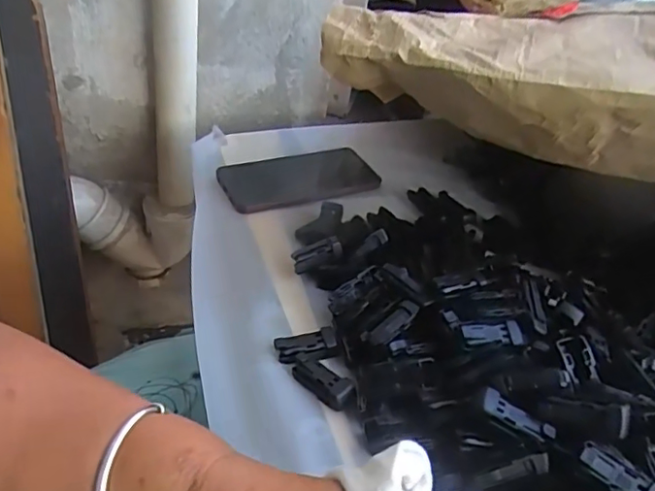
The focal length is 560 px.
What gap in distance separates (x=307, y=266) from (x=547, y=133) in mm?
216

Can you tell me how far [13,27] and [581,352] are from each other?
2.039 feet

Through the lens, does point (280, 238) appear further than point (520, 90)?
Yes

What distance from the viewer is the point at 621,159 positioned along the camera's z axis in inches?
17.47

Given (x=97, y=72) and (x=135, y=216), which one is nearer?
(x=97, y=72)

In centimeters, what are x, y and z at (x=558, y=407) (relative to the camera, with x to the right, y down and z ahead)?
(13.8, 9.7, 34.3)

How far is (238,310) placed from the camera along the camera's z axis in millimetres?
438

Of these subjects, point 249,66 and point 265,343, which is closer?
point 265,343

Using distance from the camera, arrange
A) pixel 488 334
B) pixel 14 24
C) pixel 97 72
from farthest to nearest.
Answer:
pixel 97 72
pixel 14 24
pixel 488 334

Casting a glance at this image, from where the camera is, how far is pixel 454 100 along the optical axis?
45.4 cm

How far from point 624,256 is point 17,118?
0.630 m

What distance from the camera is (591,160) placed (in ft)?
1.507

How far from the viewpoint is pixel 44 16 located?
1.956ft

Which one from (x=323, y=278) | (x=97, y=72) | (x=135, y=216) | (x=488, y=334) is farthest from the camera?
(x=135, y=216)

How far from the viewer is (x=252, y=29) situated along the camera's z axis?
0.674 m

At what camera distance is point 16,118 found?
60.2 cm

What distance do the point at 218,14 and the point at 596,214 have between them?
464mm

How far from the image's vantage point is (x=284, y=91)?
74.8 cm

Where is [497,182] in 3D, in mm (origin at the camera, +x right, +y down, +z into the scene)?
(187, -69, 632)

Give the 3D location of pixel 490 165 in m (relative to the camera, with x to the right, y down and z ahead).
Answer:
(0.182, -0.089, 0.638)

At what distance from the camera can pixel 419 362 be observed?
379mm

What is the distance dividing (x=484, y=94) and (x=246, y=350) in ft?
0.840

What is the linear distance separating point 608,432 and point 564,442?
2.5cm
